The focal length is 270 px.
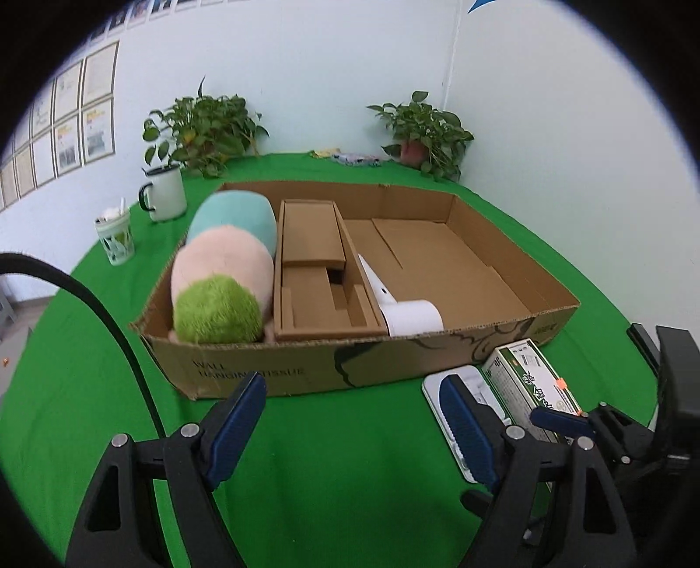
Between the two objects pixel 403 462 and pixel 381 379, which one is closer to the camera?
pixel 403 462

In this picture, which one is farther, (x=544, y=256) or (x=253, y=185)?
(x=544, y=256)

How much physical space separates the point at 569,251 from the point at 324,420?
80.7 centimetres

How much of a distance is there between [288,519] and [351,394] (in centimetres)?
11.9

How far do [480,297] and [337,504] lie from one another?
317mm

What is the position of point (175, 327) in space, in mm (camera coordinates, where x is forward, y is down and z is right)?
(152, 17, -119)

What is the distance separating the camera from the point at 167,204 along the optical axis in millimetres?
426

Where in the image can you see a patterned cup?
(116, 238)

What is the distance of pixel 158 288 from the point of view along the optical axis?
0.567 ft

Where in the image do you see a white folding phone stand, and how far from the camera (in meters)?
(477,385), 0.221 meters

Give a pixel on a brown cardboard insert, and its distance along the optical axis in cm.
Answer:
(311,245), 30.4 cm

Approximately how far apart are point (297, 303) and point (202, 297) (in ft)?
0.341

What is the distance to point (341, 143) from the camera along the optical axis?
111.1cm

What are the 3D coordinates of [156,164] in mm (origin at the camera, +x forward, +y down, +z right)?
(767, -566, -799)

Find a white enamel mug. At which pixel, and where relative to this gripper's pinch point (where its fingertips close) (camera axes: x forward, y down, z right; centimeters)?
(164, 192), offset (27.8, -25.6, -37.6)

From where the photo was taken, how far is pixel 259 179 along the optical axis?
68.9 cm

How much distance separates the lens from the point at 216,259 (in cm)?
17.2

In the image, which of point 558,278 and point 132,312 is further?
point 558,278

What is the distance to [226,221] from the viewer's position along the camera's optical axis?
0.674 ft

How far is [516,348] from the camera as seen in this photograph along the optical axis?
0.787 feet

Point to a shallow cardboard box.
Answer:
(243, 368)

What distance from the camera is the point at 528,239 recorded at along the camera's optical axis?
646mm

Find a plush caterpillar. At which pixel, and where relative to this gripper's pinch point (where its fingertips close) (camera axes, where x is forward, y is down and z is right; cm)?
[223,271], offset (3.7, -5.6, -8.7)
